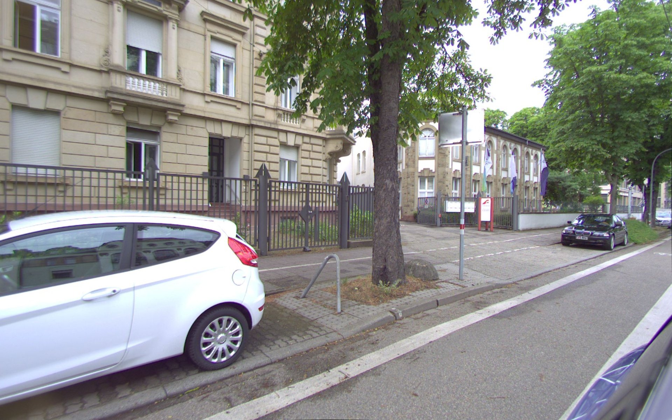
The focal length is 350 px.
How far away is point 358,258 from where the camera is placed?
916 cm

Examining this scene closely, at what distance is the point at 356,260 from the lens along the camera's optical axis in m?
8.96

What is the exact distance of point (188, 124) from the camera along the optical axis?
536 inches

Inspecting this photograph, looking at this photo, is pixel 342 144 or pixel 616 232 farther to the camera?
pixel 342 144

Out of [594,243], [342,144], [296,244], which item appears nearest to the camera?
[296,244]

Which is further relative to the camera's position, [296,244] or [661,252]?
[661,252]

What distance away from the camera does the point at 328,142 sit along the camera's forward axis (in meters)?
18.0

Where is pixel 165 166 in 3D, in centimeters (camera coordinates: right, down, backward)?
(-625, -142, -1306)

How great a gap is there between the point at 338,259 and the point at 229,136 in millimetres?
8597

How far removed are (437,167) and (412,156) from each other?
1.97 metres

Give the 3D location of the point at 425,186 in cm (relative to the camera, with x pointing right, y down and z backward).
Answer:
(719, -142, -2648)

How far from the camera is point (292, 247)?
9.80 meters

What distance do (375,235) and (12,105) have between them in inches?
460

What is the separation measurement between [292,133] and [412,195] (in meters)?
12.8

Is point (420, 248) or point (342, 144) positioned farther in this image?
point (342, 144)

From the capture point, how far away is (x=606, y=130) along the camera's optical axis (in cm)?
1715

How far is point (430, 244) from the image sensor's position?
12597 millimetres

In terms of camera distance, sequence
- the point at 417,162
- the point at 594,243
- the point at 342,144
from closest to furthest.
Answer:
the point at 594,243 < the point at 342,144 < the point at 417,162

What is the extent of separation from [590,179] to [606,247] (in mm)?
41895

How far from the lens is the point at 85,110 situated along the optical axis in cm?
1144

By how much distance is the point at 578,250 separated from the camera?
1288 centimetres

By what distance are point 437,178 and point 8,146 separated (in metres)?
23.3

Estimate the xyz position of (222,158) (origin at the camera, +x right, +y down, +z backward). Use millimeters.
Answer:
(-5150, -2170, -16479)
